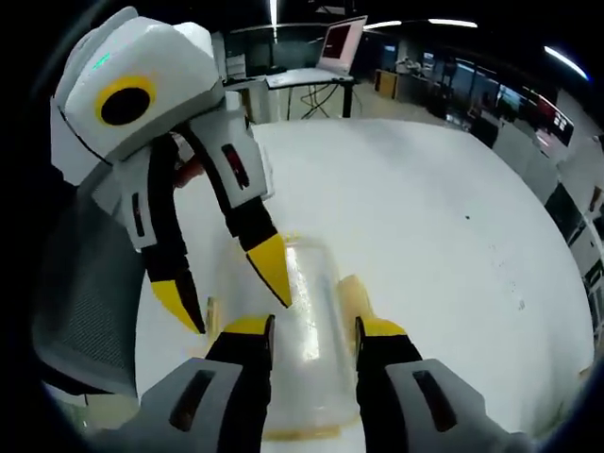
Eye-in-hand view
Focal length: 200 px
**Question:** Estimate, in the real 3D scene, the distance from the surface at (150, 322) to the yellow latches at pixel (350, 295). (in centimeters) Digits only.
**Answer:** 27.5

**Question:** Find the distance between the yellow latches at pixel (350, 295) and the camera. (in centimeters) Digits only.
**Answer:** 22.0

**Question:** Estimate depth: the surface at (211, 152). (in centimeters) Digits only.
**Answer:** 9.2

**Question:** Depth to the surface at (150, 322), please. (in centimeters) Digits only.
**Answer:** 19.0

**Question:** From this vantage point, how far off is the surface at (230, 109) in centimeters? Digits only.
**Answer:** 8.8

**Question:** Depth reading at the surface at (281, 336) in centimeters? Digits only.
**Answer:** 19.4

